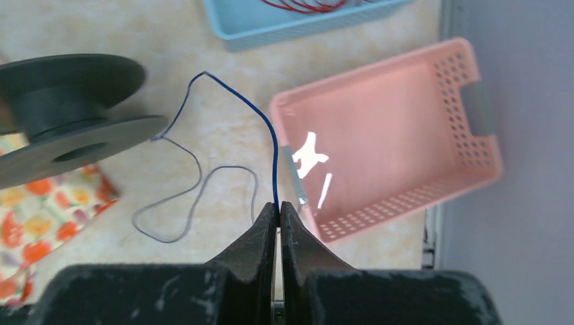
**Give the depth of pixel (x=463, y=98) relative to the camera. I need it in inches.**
The camera is 17.2 in from pixel (x=463, y=98).

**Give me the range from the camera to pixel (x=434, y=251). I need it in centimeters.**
53.2 cm or so.

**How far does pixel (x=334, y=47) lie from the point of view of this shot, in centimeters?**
46.1 cm.

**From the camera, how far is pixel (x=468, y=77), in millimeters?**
Its depth is about 418 mm.

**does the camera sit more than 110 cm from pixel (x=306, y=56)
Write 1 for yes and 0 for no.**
0

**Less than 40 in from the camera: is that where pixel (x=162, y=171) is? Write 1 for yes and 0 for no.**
1

